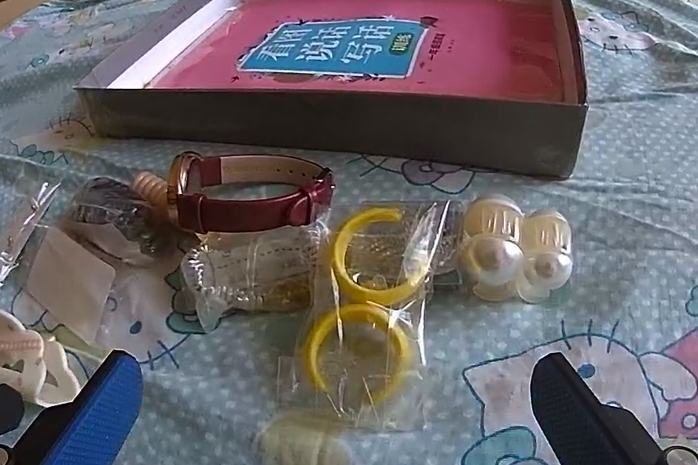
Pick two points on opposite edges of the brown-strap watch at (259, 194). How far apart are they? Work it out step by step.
Physical span ~ 7.2 cm
Edges: (166, 191), (331, 197)
Span in pixels = sqrt((331 - 166)**2 + (197 - 191)**2) = 165 px
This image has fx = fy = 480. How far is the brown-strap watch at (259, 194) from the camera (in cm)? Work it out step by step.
Depth = focal length * physical span / span in pixels = 480 * 7.2 / 165 = 20.9 cm
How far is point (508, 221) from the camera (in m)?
0.174
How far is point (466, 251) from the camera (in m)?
0.176
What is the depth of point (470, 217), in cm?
18.1
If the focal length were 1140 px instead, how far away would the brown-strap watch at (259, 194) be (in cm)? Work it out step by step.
Depth = focal length * physical span / span in pixels = 1140 * 7.2 / 165 = 49.7 cm
